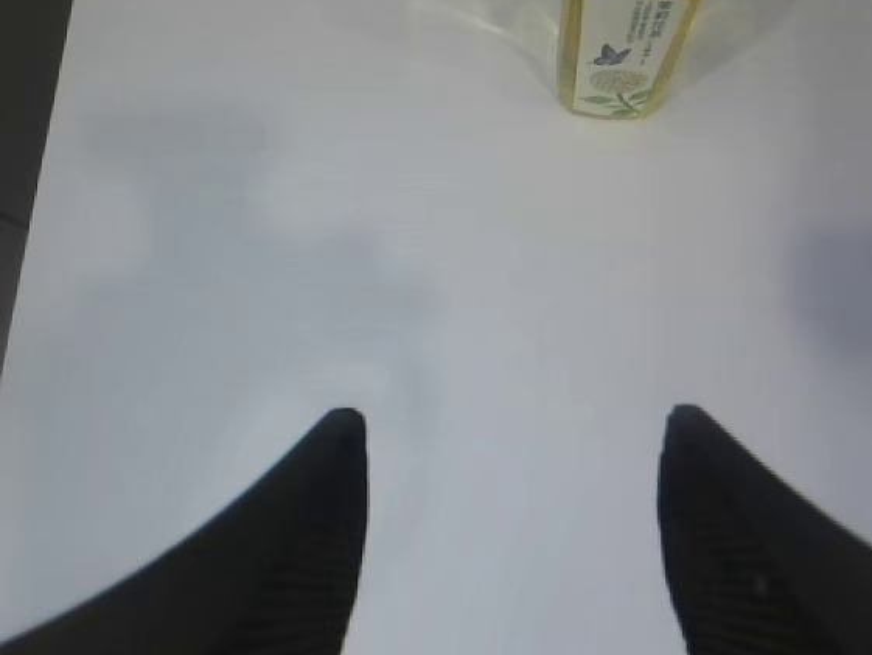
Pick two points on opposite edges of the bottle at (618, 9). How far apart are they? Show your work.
Physical span: about 5.8 cm
Edge pixels: (563, 4), (694, 18)
Span in pixels = sqrt((694 - 563)^2 + (18 - 4)^2) = 132 px
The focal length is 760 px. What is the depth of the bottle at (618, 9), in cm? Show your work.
Depth = focal length * physical span / span in pixels = 760 * 5.8 / 132 = 33.4 cm
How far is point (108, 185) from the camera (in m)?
0.435
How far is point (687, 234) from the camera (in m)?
0.415
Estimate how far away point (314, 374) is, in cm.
40.4
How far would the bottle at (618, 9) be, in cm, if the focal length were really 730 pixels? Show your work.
Depth = focal length * physical span / span in pixels = 730 * 5.8 / 132 = 32.1 cm
